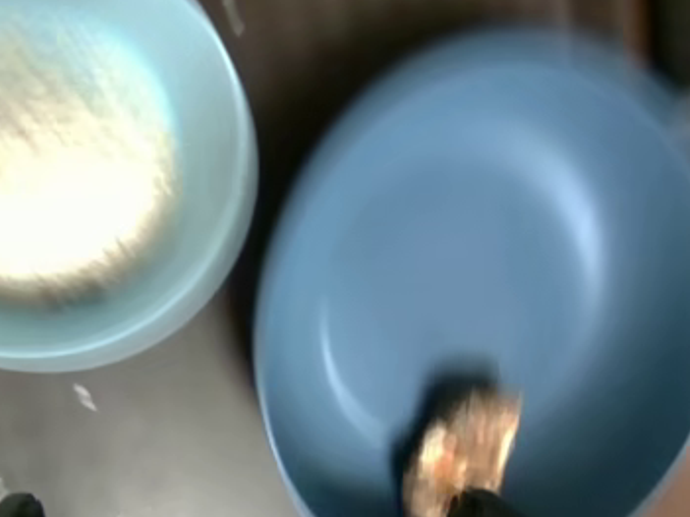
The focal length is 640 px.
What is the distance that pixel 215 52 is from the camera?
0.19 meters

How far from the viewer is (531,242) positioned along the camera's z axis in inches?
11.54

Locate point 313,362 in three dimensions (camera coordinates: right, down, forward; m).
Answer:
(-0.013, 0.041, 0.251)

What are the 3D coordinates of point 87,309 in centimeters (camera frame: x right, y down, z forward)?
(-8.2, 1.6, 19.4)

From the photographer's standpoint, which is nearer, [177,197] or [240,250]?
[177,197]

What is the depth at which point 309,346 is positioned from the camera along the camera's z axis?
24.9 cm

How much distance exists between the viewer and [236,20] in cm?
23.1

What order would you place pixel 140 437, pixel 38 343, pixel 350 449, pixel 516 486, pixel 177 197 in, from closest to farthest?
pixel 38 343 → pixel 177 197 → pixel 140 437 → pixel 350 449 → pixel 516 486

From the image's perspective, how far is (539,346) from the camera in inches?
11.86

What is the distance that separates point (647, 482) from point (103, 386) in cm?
22.1

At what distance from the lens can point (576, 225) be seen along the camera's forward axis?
0.30 metres

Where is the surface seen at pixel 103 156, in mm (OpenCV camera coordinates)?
(-78, -33, 200)

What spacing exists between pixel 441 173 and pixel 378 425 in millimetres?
107

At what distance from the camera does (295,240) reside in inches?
9.46

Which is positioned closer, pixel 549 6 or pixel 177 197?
pixel 177 197

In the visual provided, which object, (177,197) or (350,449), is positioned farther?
(350,449)

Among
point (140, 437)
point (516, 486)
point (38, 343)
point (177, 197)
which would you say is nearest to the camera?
point (38, 343)

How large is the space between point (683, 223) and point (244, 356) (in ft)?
0.60

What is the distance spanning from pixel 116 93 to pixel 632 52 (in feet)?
0.75

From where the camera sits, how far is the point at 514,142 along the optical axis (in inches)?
10.80

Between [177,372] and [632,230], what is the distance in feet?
0.65

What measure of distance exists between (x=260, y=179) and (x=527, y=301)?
0.439 ft

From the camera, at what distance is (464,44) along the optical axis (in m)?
0.27
